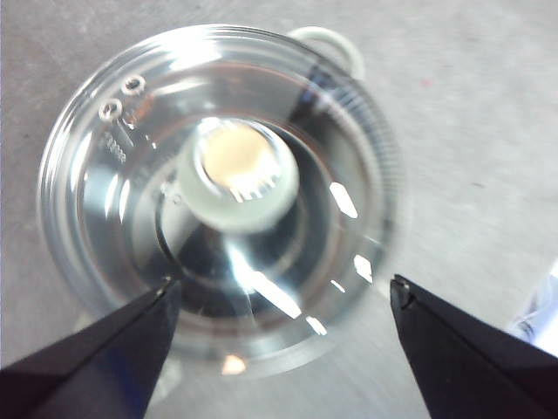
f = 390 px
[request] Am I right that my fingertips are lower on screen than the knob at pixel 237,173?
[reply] Yes.
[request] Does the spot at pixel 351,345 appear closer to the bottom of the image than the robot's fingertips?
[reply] Yes.
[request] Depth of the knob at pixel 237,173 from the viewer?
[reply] ~21.7 cm.
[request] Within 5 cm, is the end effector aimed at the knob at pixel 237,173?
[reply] Yes.
